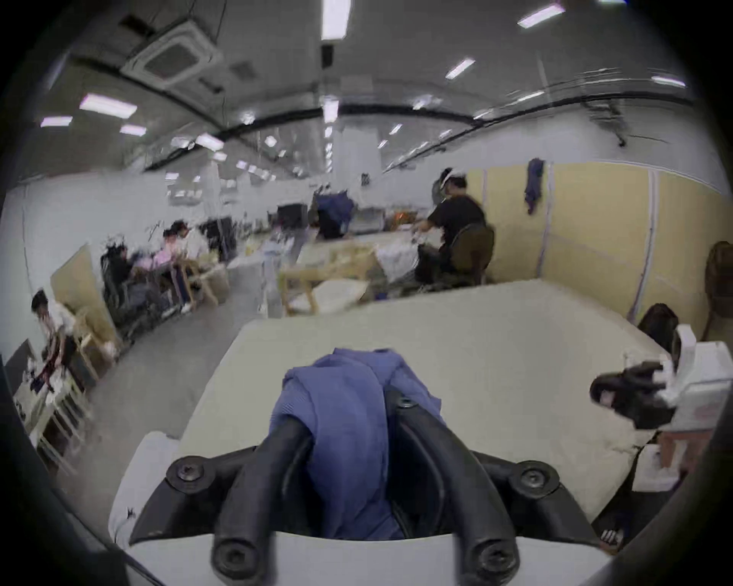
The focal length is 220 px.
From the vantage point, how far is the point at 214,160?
556.5 centimetres

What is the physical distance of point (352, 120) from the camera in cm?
512.6

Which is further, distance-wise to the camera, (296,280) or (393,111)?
(393,111)

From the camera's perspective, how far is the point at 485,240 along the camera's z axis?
144.6cm

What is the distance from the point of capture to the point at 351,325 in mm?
943

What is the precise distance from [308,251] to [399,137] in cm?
653.0

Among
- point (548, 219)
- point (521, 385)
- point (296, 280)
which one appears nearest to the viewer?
point (521, 385)

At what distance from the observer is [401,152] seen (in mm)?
6504

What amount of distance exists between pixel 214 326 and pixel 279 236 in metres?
1.338

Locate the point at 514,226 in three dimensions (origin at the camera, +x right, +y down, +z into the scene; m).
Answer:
(1.538, -0.707, 1.862)

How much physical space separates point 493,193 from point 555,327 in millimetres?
2009

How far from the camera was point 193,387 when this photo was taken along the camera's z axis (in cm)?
120.5

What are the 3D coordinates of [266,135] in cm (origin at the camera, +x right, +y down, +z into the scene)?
(-356.3, -563.5, 581.6)

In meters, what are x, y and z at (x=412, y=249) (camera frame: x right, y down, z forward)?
(0.442, -0.435, 2.050)

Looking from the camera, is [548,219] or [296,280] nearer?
[296,280]

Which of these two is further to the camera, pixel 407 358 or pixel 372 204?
pixel 372 204

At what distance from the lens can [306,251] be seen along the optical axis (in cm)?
246.9

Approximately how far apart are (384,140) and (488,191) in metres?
5.753

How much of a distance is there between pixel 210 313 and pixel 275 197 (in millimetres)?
6059

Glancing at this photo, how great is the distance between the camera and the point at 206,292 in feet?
7.902

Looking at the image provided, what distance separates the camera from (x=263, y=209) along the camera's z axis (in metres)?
6.948

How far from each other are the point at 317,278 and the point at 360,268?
0.215 meters

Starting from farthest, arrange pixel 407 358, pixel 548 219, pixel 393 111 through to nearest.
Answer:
pixel 393 111
pixel 548 219
pixel 407 358
